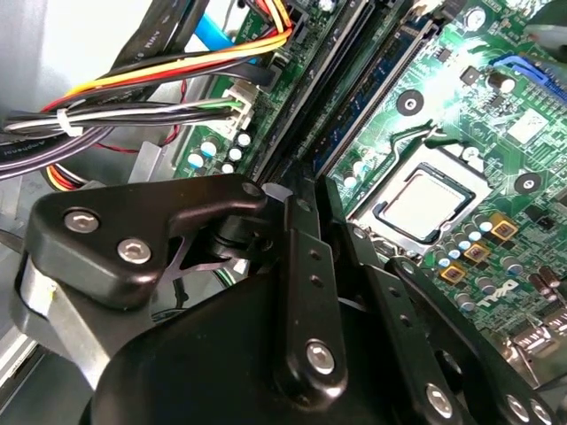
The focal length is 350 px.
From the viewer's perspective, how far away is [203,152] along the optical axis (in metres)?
0.17

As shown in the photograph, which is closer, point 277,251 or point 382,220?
point 277,251

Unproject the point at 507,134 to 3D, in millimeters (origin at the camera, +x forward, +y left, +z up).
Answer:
(161, -104, 35)

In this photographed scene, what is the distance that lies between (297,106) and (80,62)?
0.12 metres

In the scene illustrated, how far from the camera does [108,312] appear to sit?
7.0 cm

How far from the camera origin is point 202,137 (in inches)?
6.86

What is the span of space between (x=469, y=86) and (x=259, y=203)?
109 millimetres

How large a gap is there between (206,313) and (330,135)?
110mm

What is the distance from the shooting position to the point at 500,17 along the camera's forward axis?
0.14 metres

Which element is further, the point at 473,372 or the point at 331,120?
the point at 331,120

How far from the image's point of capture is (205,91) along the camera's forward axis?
16.7 cm

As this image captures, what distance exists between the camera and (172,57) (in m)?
0.11

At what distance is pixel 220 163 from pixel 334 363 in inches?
5.07

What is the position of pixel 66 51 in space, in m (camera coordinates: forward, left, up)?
(0.175, 0.109, 0.080)

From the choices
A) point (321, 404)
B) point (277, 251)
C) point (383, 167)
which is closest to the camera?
point (321, 404)

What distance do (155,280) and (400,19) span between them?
5.14 inches

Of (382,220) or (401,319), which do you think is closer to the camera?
(401,319)

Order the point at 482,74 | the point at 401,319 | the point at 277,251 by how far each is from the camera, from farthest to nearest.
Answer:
the point at 482,74 > the point at 277,251 > the point at 401,319

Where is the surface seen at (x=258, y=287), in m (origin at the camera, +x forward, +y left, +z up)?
(0.086, 0.006, -0.019)

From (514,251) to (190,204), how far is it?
18.7 cm

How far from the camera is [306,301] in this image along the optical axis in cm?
7.8

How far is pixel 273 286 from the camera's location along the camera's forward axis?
8.9cm

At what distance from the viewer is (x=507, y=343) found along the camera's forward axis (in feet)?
0.76
